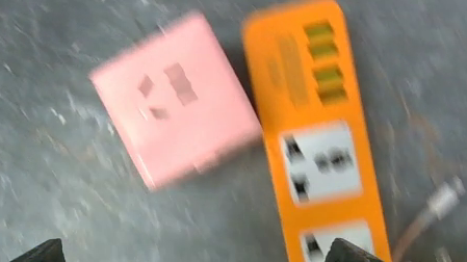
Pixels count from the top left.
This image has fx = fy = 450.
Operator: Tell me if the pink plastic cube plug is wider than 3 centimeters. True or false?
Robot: True
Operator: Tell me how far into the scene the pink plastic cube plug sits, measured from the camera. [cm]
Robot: Maybe 19.9 centimeters.
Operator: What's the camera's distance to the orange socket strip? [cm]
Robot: Depth: 21.7 centimeters.
